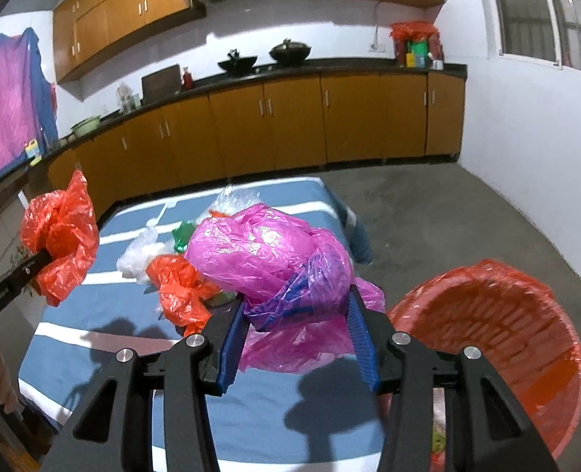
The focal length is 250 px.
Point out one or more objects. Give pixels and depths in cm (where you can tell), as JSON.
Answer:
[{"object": "red basket", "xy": [500, 343]}, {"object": "pink bag", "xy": [271, 258], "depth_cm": 10.7}]

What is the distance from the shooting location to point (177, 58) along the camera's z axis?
5.348 feet

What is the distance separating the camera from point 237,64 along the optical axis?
1460 millimetres

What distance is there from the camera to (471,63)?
1122mm

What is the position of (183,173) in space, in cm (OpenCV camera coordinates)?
(-82.8, -48.2, 174.8)

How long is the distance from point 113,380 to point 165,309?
8.26 inches

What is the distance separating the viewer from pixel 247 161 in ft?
5.661

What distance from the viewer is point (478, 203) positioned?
1.233 m

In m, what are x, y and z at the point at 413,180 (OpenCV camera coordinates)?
(0.857, -0.389, 1.553)

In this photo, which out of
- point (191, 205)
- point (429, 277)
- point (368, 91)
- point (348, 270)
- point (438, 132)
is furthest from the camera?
point (438, 132)

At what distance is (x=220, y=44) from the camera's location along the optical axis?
160.2 centimetres

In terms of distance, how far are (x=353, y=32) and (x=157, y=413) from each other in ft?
8.117

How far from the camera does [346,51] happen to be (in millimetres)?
1673

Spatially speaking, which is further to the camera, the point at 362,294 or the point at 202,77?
the point at 202,77

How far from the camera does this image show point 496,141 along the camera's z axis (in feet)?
3.874

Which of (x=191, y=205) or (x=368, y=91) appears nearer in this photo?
(x=191, y=205)

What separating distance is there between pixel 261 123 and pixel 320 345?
167.5 centimetres

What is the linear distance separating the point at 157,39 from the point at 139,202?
5.129 feet
